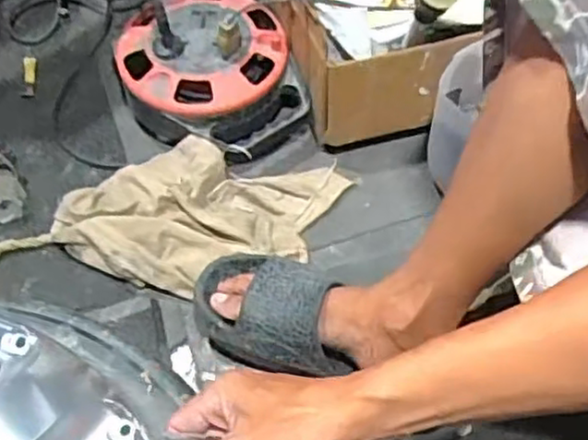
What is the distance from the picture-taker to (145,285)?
758 millimetres

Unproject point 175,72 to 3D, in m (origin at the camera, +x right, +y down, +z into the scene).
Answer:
(-0.137, -0.171, 0.817)

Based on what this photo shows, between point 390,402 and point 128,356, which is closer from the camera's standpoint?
point 390,402

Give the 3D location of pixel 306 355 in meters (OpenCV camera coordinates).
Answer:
(0.011, 0.128, 0.656)

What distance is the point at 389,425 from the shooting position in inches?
15.37

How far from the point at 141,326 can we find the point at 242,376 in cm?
33.9

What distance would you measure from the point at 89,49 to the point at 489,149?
663 mm

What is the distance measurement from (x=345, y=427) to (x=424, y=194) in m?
0.496

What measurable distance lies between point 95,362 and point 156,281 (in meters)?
0.211

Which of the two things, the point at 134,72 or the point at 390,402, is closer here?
the point at 390,402

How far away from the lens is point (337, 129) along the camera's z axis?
2.761 ft

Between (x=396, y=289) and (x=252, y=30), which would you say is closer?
(x=396, y=289)

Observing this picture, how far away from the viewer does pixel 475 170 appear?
51.3 cm

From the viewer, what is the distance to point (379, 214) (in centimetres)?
82.4

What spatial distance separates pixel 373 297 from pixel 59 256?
1.223ft

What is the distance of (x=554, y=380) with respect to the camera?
14.47 inches

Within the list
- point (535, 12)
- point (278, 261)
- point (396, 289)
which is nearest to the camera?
point (535, 12)

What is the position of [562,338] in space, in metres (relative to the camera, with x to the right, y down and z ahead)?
(0.140, 0.062, 0.364)

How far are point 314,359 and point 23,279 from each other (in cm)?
33.9

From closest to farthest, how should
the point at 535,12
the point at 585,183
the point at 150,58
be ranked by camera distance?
the point at 535,12 < the point at 585,183 < the point at 150,58

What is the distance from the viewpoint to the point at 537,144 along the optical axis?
48.5 centimetres

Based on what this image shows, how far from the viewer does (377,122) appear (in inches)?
33.19

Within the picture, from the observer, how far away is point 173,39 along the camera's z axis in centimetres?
83.7
